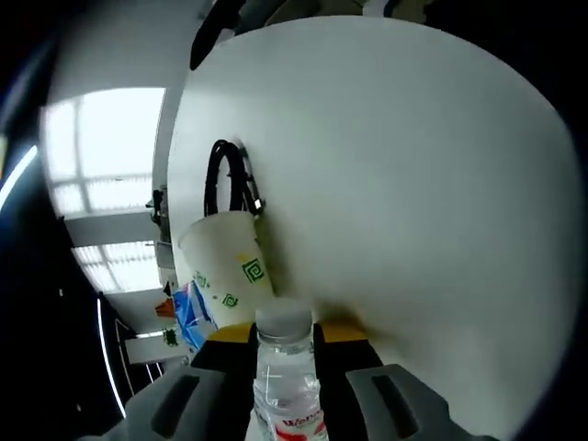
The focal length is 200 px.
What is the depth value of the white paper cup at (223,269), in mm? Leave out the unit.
130
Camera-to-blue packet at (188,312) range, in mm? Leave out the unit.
317
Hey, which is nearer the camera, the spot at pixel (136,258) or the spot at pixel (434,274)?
spot at pixel (434,274)
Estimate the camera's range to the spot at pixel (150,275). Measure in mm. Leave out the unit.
3181
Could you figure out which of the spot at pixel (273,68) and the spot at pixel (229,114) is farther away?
spot at pixel (229,114)
